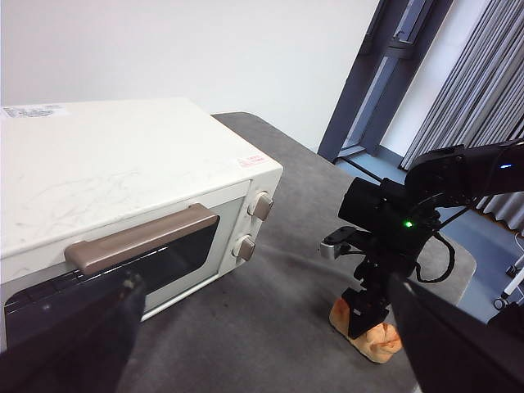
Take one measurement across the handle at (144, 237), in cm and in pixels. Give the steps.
Physical size ≈ 13.4 cm
Edges: (69, 263), (216, 214)
Size in the image = √((216 − 69)² + (263 − 214)²) = 155 px
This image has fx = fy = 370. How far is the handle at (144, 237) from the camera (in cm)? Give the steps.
Distance from the camera = focal length × physical size / size in the image = 370 × 13.4 / 155 = 32.0 cm
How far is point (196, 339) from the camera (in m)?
0.467
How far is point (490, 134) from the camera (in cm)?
311.0
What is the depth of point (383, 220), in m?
0.442
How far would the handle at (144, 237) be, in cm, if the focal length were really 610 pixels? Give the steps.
Distance from the camera = focal length × physical size / size in the image = 610 × 13.4 / 155 = 52.7 cm
